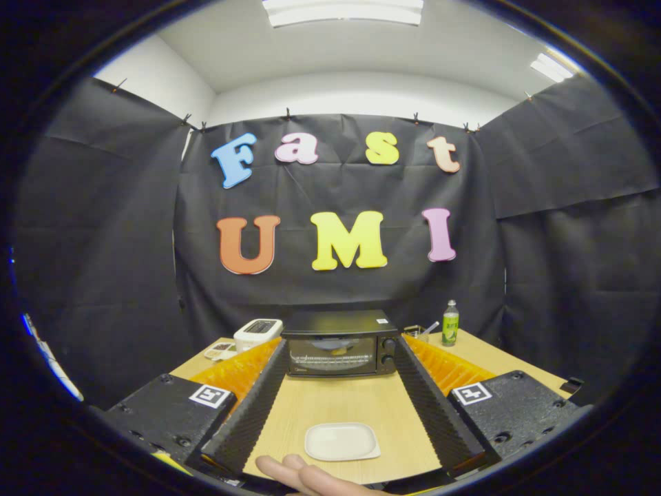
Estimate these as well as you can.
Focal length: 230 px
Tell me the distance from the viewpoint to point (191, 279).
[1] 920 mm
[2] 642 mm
[1] 920 mm
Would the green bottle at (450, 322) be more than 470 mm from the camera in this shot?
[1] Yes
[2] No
[1] Yes
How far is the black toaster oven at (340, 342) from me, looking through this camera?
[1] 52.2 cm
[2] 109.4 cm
[1] 52.2 cm
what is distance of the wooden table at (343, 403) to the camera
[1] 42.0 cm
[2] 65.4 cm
[1] 42.0 cm
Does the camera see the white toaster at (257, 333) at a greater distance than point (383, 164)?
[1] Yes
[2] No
[2] No
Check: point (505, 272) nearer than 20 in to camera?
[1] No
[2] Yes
[1] No
